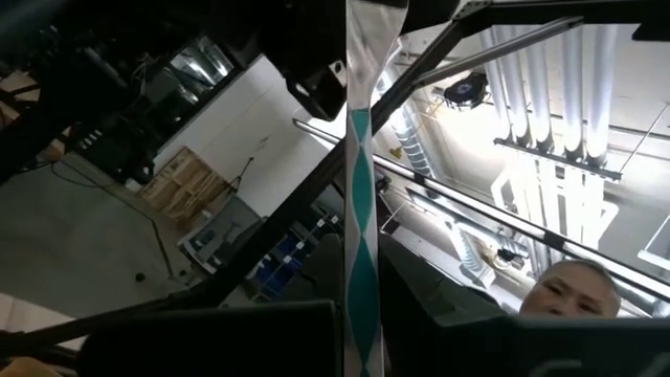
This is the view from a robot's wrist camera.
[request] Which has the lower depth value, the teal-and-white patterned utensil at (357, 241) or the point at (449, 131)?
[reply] The teal-and-white patterned utensil at (357, 241) is in front.
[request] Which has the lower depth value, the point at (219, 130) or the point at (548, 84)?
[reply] The point at (548, 84) is in front.
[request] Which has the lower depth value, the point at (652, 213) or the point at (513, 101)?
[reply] The point at (513, 101) is in front.
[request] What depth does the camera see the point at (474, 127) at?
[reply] 10.2 feet from the camera.
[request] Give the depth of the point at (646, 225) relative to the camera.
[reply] The depth is 8.4 feet.
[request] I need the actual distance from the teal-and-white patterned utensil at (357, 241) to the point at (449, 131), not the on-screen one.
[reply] ~11.8 feet
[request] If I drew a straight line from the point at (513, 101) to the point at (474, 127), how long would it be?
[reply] They're about 3.6 feet apart.
